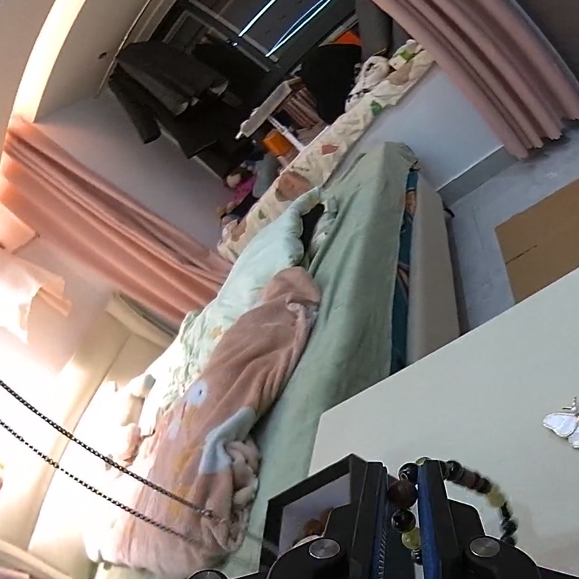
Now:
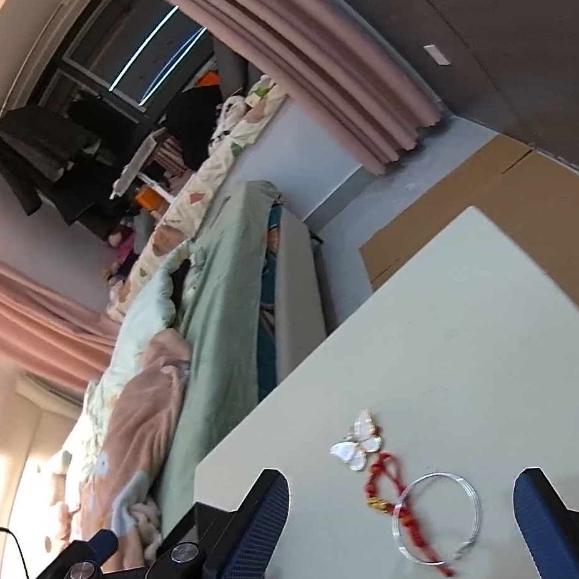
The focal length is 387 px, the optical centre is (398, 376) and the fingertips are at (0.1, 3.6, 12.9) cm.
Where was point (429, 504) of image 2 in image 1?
out of view
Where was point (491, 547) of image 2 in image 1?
out of view
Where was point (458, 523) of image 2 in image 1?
out of view
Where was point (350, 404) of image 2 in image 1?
[563, 373]
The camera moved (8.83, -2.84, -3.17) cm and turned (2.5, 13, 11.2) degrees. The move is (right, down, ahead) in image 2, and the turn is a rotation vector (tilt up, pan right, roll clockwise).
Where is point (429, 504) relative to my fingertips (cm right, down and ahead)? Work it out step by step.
Match in image 1: out of view, so can't triangulate
Depth ≈ 20.3 cm
Right of the camera ≈ 1.7 cm
Down from the camera ≈ 7.0 cm
Offset = (right, down, depth) - fingertips = (1.7, 7.0, 20.3) - (0.1, 3.6, 12.9) = (1.6, 3.4, 7.4) cm
Would closing now pinch that exact spot? no
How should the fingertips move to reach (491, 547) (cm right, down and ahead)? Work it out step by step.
Match in image 1: out of view, so can't triangulate
Depth ≈ 16.8 cm
Right of the camera ≈ 4.4 cm
Down from the camera ≈ 8.2 cm
Offset = (right, down, depth) - fingertips = (4.4, 8.2, 16.8) - (0.1, 3.6, 12.9) = (4.3, 4.6, 3.9) cm
Would closing now pinch that exact spot? no
